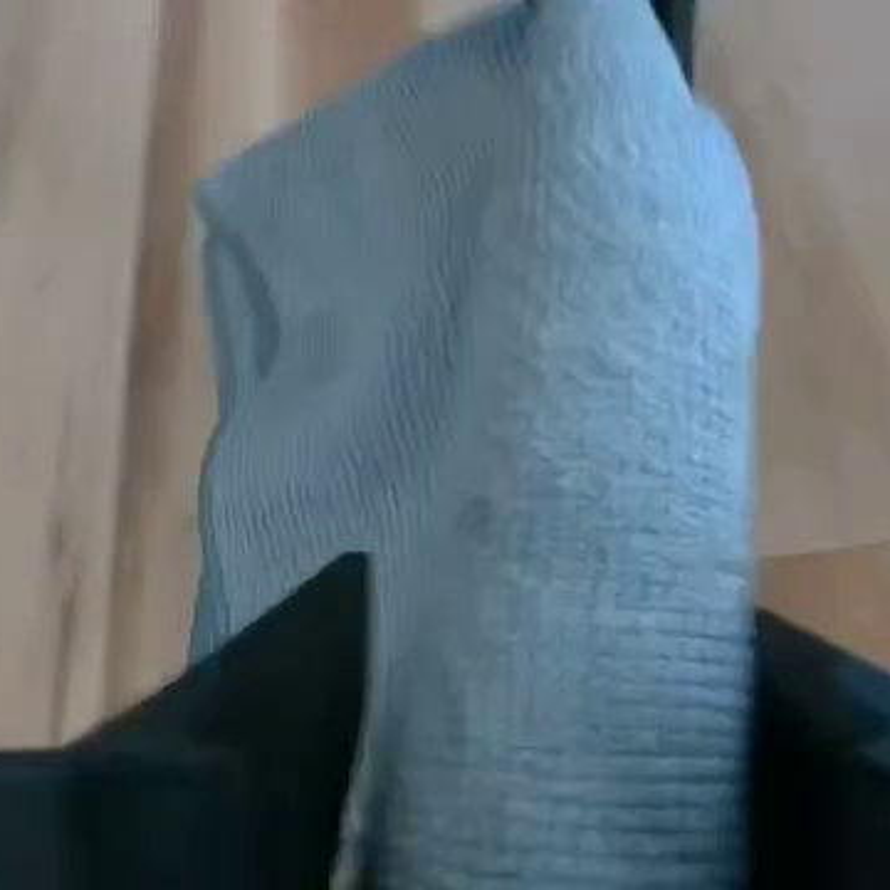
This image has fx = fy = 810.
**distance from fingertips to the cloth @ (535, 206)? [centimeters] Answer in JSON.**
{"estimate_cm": 4.9}

